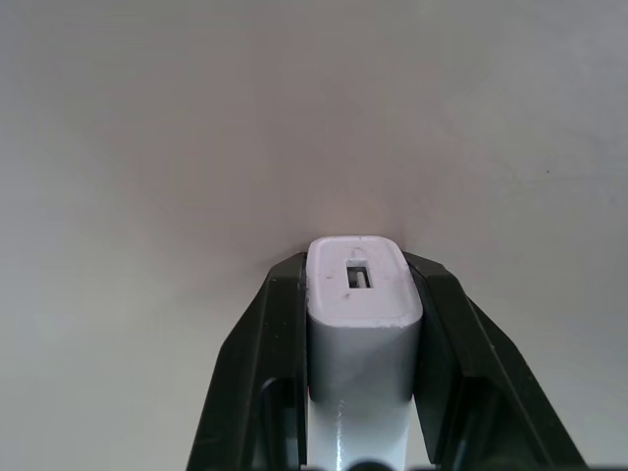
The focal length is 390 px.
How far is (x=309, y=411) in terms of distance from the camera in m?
0.085

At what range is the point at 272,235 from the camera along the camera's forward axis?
4.29 inches

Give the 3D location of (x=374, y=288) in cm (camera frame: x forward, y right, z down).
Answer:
(8.3, 1.3, 1.1)

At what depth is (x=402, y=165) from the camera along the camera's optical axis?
0.100 m

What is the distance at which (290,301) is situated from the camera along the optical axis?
0.076 meters

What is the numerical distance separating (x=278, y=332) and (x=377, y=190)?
50 mm

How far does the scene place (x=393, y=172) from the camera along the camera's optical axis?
10.1cm

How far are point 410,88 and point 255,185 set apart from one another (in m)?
0.046

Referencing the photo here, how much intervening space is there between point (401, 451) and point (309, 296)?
0.045m

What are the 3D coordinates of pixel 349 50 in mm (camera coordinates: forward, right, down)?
(90, 9, -44)

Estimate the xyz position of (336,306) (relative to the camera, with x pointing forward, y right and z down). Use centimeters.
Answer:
(7.8, 0.5, 1.4)

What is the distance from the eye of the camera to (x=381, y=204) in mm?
104

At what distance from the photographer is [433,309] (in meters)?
0.073

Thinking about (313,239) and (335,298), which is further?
(313,239)

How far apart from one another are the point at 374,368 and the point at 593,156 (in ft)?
0.266

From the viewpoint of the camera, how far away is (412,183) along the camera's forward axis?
4.02 inches

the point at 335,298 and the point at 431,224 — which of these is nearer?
the point at 335,298

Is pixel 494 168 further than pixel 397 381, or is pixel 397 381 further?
pixel 494 168

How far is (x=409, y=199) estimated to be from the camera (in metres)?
0.104

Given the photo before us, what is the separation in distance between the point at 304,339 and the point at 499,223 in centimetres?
7.0
